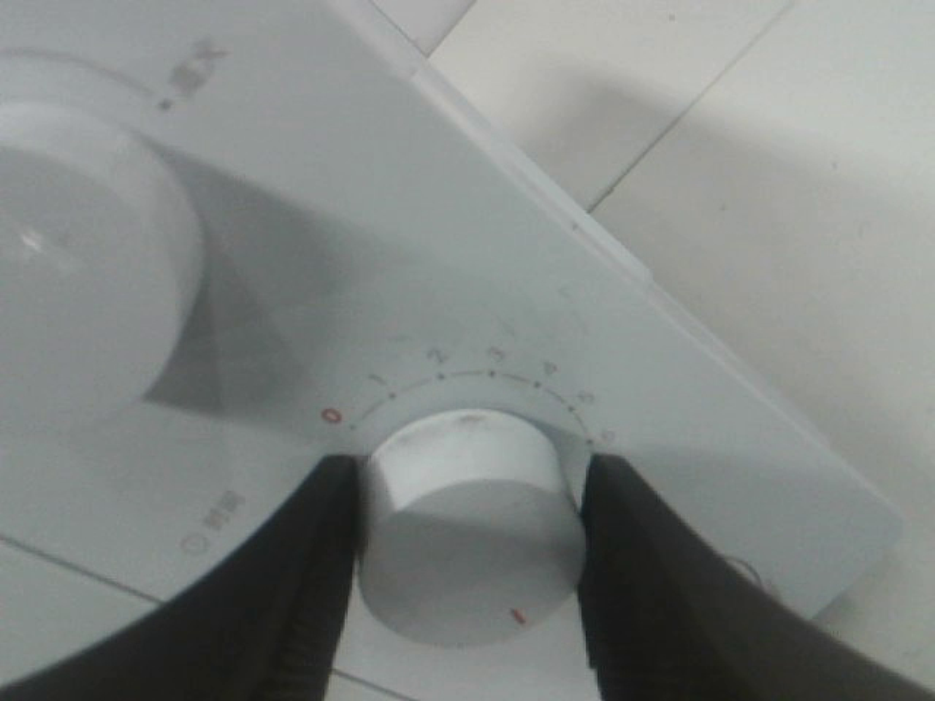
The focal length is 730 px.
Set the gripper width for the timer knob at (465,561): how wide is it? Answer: 3.3 cm.
